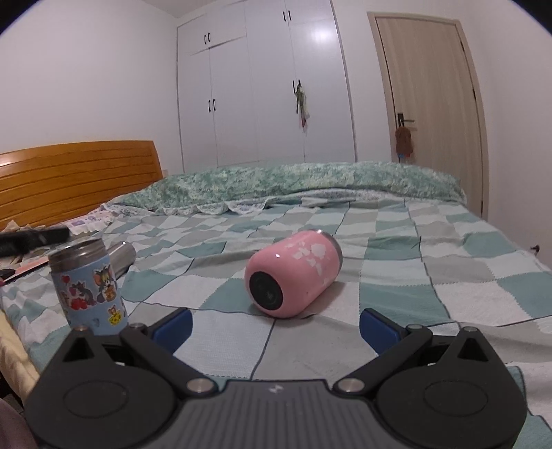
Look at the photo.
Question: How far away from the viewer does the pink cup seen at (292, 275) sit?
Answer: 25.6 cm

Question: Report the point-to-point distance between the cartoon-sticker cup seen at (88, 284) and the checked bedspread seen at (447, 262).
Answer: 48.3 cm

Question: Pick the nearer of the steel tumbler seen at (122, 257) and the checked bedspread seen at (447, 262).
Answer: The checked bedspread

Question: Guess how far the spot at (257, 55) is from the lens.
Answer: 189.8 cm

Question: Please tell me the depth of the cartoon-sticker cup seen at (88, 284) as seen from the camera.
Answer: 21.4 cm

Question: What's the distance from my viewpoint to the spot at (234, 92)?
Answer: 209.1 cm

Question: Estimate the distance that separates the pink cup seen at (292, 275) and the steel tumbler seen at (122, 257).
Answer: 38.5 cm

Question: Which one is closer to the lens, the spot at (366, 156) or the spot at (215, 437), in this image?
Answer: The spot at (215, 437)

